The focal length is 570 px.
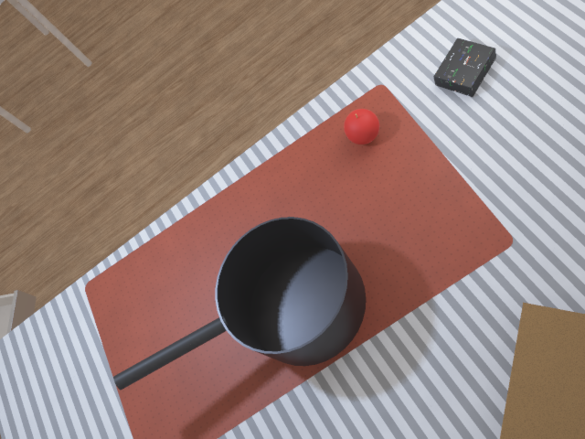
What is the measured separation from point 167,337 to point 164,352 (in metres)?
0.164

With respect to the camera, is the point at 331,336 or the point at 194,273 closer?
the point at 331,336

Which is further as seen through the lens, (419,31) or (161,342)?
(419,31)

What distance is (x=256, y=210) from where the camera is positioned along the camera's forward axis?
3.313ft

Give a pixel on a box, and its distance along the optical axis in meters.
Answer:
(464,67), 0.944 meters

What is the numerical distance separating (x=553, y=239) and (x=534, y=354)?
7.08 inches

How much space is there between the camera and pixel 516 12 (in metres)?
0.982

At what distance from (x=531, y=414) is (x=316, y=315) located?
334 millimetres

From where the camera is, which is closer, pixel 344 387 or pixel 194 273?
pixel 344 387

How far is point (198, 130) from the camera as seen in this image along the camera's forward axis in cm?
213.6

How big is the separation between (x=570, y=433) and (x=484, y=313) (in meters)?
0.189

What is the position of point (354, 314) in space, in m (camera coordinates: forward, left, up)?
(0.819, -0.088, -0.135)

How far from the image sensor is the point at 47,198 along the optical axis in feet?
7.453

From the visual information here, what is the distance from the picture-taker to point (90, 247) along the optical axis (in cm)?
209.5

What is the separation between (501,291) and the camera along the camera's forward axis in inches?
31.81

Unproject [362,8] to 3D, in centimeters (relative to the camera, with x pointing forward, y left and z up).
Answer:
(209.1, -25.6, 77.0)

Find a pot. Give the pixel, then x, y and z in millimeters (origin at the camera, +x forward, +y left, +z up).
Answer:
[278, 298], at (923, 23, -127)

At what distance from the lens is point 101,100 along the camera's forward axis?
7.842ft

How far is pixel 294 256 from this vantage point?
94.3 centimetres
